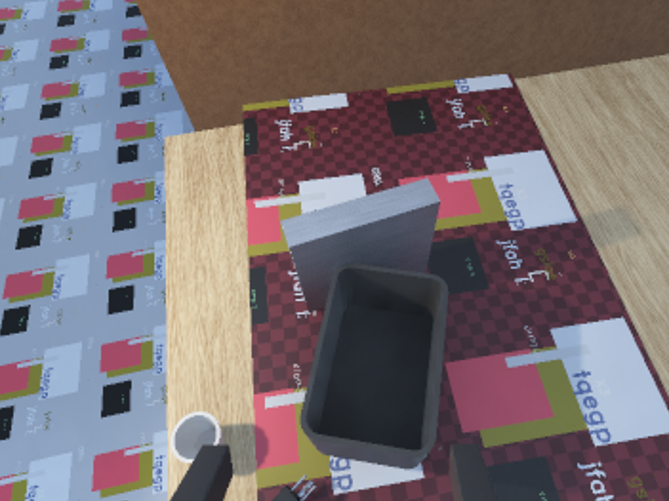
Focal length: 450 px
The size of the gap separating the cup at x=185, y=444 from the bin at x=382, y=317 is 8 centimetres.
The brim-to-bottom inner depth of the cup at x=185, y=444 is 4 centimetres.
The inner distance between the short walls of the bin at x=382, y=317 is 16 centimetres.
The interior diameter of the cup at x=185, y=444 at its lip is 4 centimetres.
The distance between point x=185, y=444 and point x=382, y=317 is 23 centimetres.
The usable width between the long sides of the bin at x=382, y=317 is 10 centimetres.
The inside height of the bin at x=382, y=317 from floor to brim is 9 centimetres.
